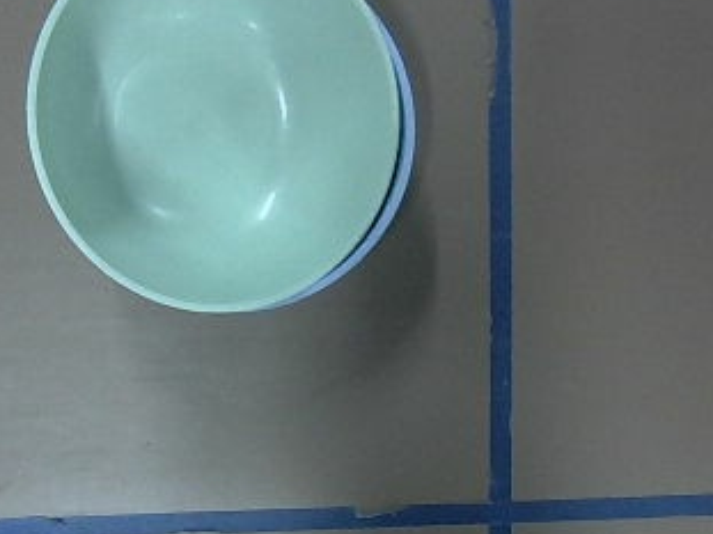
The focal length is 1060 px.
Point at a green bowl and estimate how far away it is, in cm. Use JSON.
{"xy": [214, 92], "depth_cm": 43.5}
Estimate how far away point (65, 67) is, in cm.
39.2
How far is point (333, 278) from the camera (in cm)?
40.6
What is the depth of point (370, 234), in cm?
41.2
